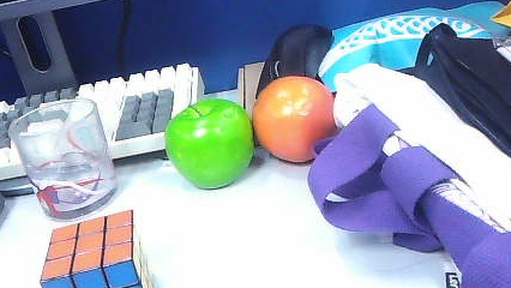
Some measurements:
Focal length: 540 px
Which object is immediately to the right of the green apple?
A round orange-red fruit is immediately to the right of the green apple.
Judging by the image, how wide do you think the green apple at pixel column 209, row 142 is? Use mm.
80
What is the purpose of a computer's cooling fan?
A cooling fan moves air through the computer to carry heat away from its components.
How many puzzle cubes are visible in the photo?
One puzzle cube
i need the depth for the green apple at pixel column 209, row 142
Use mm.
464
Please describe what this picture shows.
The picture shows a cluttered white desk holding a keyboard, a clear cup, a green apple, a round orange-red fruit, a puzzle cube and a bag with purple straps.
